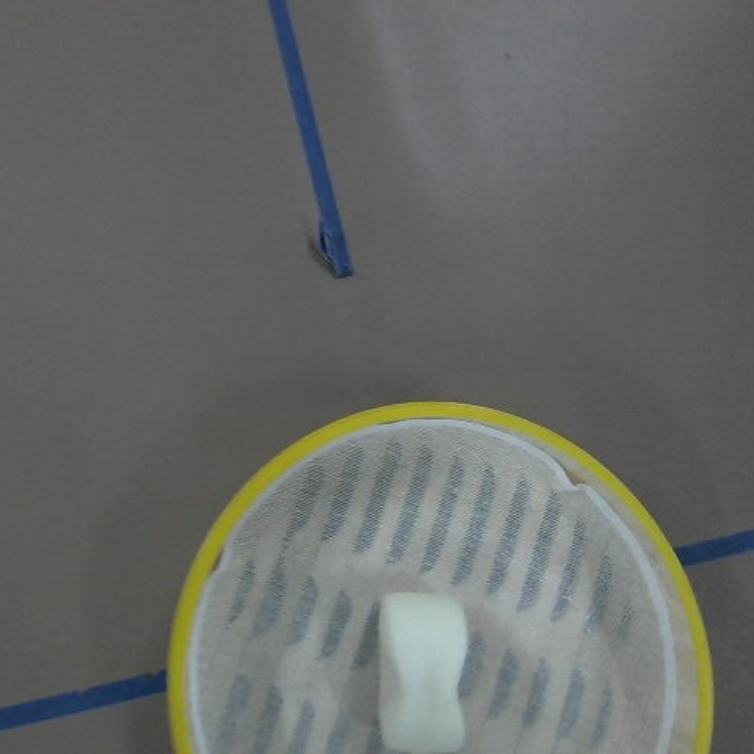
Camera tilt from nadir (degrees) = 13
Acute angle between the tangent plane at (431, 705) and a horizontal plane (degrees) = 4
